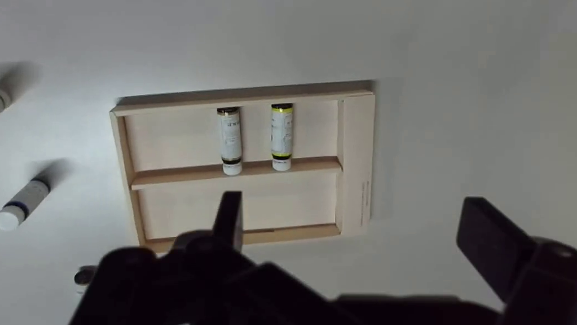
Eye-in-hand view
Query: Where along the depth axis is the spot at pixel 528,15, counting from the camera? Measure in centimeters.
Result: Around 48.5cm.
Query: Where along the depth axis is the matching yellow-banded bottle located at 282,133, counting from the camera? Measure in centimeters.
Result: Around 45.7cm.
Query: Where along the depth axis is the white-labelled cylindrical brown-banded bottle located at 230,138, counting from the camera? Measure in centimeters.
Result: Around 44.9cm.
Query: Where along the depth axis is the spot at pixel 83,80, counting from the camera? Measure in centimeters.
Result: Around 42.3cm.
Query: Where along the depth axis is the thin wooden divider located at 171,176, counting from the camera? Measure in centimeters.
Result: Around 46.6cm.
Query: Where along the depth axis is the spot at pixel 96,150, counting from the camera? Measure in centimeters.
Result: Around 45.1cm.
